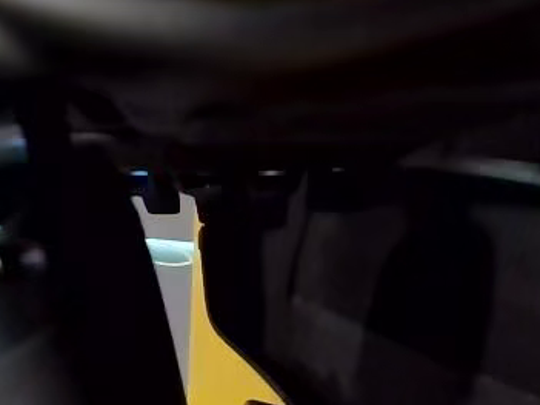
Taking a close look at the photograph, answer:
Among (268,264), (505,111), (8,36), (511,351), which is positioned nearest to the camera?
(8,36)

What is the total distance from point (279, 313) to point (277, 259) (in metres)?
0.017

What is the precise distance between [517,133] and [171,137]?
67mm

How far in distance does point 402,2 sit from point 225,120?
0.023 m

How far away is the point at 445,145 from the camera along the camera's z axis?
104mm

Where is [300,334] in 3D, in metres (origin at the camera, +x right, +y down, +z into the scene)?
(0.009, 0.039, 0.135)

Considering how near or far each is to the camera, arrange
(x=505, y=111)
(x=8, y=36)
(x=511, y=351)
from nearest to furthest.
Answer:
1. (x=8, y=36)
2. (x=505, y=111)
3. (x=511, y=351)

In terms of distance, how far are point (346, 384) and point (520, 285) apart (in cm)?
4.9

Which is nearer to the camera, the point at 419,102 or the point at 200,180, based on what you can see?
the point at 419,102

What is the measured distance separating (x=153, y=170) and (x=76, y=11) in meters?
0.056

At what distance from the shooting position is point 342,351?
0.127m

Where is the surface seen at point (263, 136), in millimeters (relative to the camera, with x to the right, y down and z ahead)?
(-1, -9, 69)

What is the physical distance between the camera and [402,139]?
7.3 cm

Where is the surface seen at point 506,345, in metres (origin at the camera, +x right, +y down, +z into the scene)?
(0.048, 0.030, 0.101)

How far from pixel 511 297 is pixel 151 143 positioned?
3.02 inches

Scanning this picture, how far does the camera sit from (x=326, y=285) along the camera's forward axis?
13.0 centimetres

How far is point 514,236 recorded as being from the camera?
9.9cm

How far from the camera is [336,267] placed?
0.128m

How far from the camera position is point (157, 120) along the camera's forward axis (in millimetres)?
62

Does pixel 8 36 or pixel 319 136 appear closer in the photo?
pixel 8 36

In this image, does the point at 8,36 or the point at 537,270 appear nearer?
the point at 8,36

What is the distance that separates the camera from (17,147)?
5.3cm

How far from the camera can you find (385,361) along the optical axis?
0.119 metres
